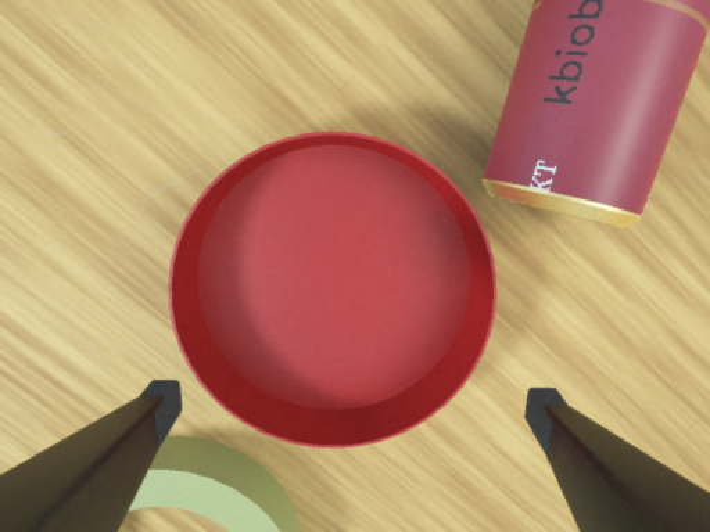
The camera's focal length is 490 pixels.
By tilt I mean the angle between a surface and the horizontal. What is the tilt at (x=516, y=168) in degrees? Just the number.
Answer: 57
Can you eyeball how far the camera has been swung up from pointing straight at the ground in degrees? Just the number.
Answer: 12
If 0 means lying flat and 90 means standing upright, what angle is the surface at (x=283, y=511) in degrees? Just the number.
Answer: 90
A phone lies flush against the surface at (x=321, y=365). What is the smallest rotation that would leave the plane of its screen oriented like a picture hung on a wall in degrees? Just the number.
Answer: 90
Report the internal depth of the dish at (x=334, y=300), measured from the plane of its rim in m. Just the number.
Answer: 0.02
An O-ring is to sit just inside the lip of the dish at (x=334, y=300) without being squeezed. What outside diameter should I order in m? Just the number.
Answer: 0.12
